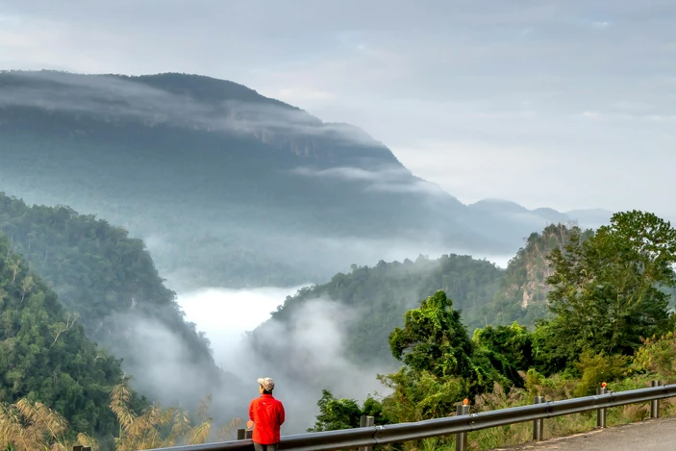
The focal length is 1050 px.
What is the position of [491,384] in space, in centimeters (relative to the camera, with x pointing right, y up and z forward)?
(826, -853, 5830)

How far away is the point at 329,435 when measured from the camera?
13815mm

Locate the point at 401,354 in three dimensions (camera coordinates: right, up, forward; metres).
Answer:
(3.58, -7.37, 61.57)

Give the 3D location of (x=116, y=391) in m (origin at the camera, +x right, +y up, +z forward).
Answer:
(-12.46, -9.30, 59.25)

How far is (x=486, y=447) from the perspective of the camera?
19281mm

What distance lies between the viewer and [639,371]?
50133 mm

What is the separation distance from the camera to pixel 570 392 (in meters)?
51.2

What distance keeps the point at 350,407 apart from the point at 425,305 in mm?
25761

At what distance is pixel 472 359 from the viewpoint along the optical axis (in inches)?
2302

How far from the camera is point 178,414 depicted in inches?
1445

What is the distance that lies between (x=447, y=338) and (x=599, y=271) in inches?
722

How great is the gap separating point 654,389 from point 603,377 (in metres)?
31.2

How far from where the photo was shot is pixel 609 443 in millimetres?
18485

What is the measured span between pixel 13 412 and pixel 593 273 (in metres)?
41.9

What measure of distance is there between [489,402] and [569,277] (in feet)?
126

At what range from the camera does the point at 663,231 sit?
2870 inches

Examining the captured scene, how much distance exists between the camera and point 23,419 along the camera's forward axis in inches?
2794
